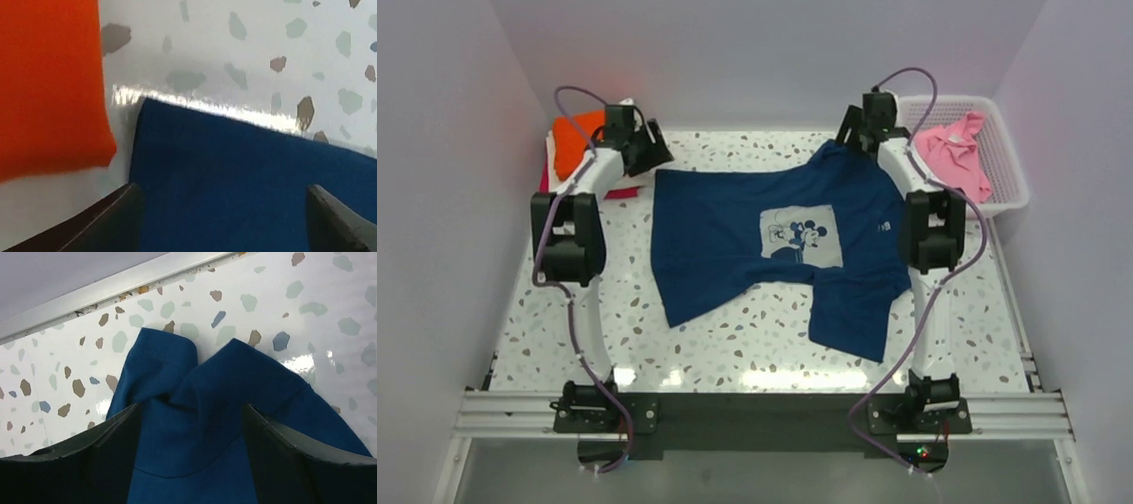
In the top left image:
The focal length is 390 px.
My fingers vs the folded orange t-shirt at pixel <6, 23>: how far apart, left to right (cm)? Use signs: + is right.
-6
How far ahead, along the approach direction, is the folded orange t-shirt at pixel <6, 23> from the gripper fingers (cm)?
2
